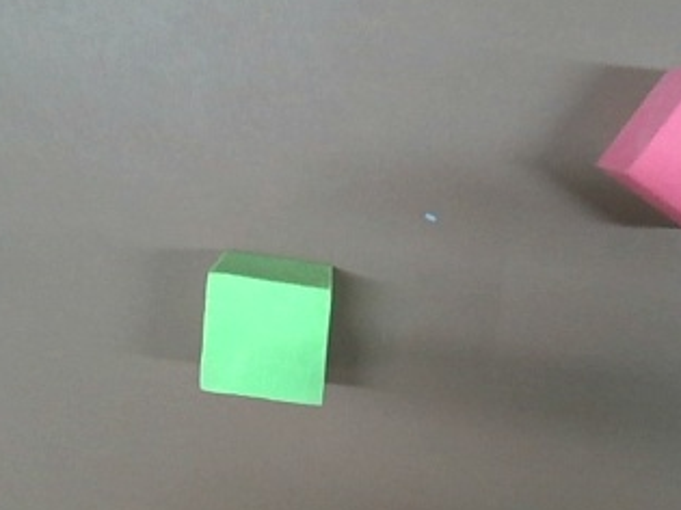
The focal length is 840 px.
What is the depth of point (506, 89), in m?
0.429
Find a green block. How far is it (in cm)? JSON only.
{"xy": [264, 346], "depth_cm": 40.2}
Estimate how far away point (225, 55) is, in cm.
42.8
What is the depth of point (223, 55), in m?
0.428
